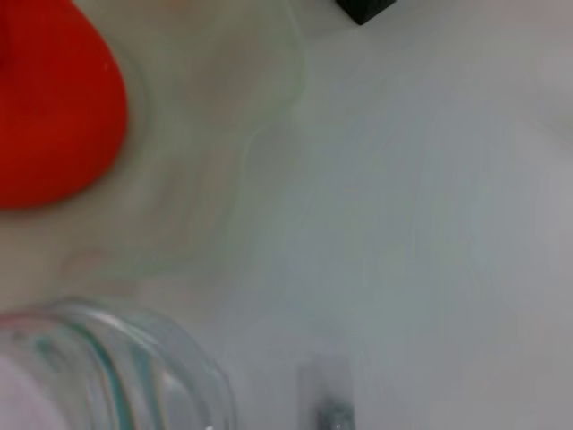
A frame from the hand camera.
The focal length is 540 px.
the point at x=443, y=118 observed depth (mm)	258
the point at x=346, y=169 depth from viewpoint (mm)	247
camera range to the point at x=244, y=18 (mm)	266
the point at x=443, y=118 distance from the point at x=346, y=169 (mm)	54
